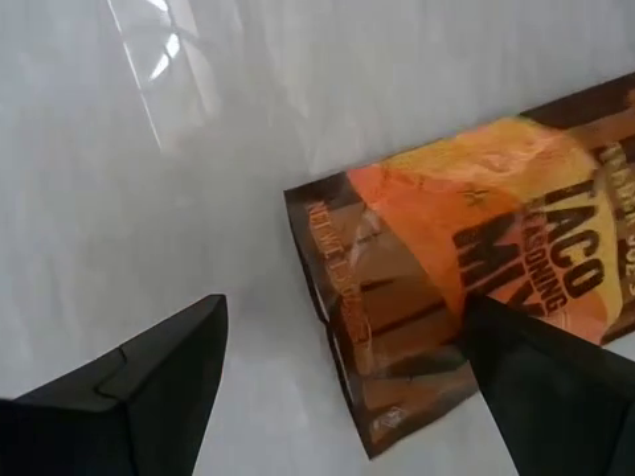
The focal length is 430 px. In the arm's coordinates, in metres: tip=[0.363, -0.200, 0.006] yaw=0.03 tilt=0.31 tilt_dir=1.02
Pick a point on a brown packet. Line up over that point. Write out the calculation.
Brown packet: pixel (527, 212)
Spot straight below the gripper: (350, 316)
Error right in the picture ≈ 0.048 m
Error up in the picture ≈ 0.027 m
Picture right, in the arm's axes = (cos(yaw), sin(yaw)) = (cos(0.03), sin(0.03)) = (1.000, 0.030)
Picture up, in the arm's axes = (-sin(yaw), cos(yaw)) = (-0.030, 1.000)
Move = error right × picture right + error up × picture up = 0.048 × (1.000, 0.030) + 0.027 × (-0.030, 1.000) = (0.047, 0.028) m
Target = tip + move = (0.363, -0.200) + (0.047, 0.028) = (0.410, -0.172) m
Distance to move = √(0.047² + 0.028²) = 0.055 m
Already lined up (within 0.02 m)? 0.055 ≥ 0.02, so no
